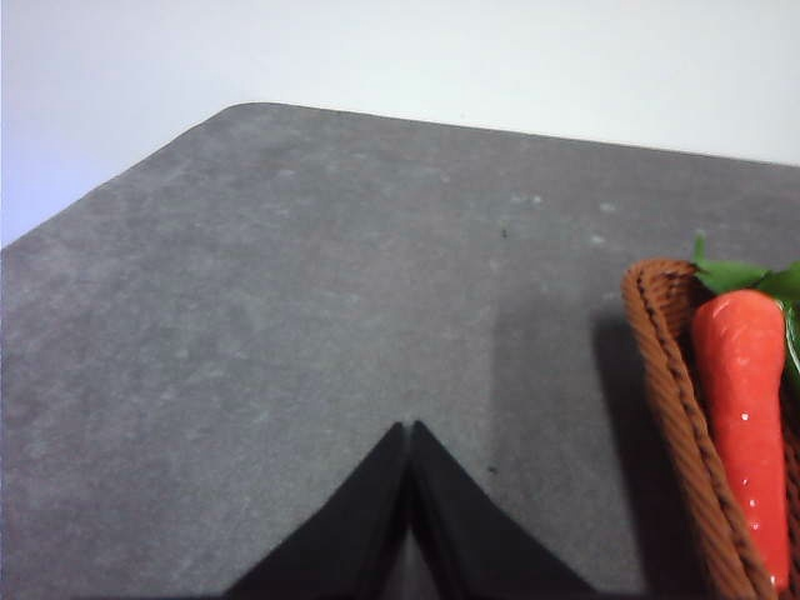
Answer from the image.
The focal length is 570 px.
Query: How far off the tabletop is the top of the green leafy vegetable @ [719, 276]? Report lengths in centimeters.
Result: Approximately 7.3 cm.
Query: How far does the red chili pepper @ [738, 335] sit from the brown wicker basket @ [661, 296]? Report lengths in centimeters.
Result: Approximately 4.8 cm.
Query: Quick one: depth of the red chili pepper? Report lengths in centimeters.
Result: Approximately 27.0 cm.
